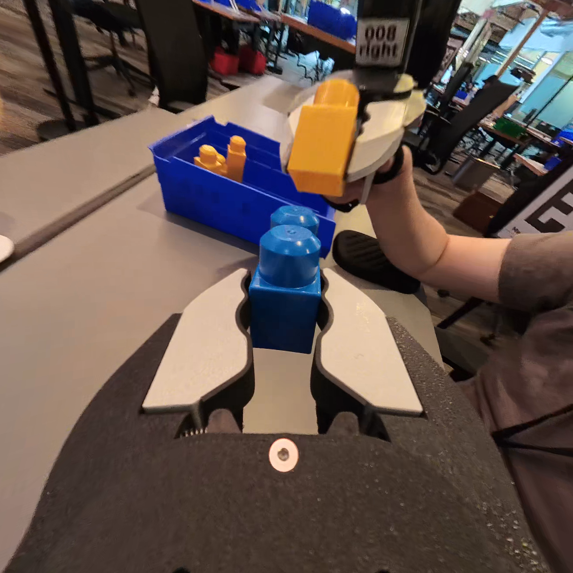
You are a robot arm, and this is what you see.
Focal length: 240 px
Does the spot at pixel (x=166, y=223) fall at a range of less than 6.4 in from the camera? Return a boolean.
False
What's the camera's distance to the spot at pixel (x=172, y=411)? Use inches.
2.4
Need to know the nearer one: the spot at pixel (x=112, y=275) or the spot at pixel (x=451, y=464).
spot at pixel (x=451, y=464)
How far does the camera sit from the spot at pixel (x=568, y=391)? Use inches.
11.3
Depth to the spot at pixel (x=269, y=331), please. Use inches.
4.6
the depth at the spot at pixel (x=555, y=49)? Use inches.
177.0
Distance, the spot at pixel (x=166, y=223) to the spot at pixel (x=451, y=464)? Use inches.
17.0
